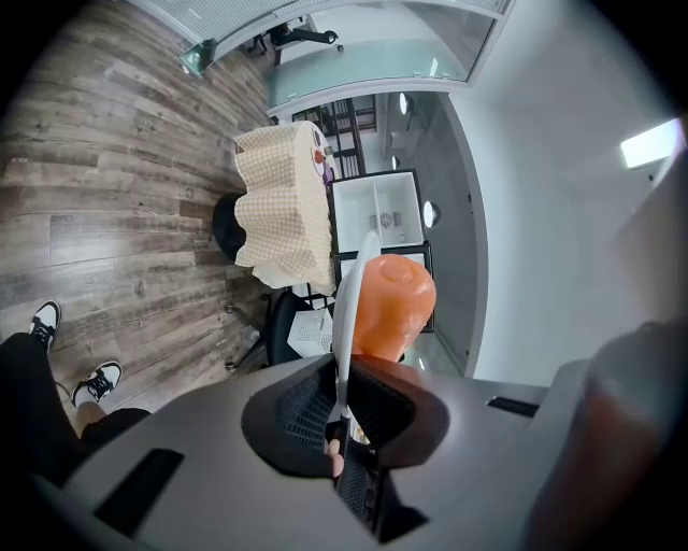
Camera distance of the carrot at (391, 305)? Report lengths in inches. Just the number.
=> 4.1
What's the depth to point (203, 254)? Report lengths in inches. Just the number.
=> 28.8
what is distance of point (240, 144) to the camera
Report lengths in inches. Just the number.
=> 20.2
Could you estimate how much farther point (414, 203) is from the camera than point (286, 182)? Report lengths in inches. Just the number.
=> 9.6
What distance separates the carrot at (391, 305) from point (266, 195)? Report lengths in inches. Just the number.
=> 20.8
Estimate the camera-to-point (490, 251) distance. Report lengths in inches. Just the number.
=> 48.2
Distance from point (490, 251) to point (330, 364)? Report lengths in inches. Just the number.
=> 71.9
